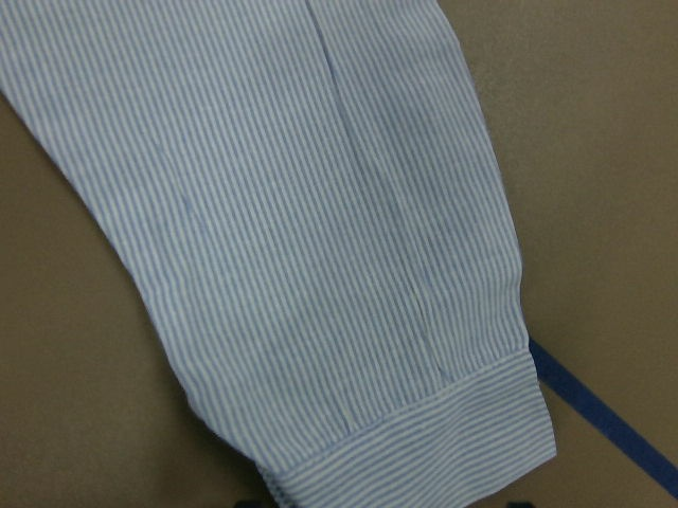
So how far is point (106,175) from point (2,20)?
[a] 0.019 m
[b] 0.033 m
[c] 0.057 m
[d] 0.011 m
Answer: c
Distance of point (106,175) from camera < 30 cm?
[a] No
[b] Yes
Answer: b
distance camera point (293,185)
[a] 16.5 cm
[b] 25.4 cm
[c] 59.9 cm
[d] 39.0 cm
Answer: a
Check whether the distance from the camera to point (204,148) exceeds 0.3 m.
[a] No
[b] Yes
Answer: a
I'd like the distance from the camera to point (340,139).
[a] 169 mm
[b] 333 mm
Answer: a
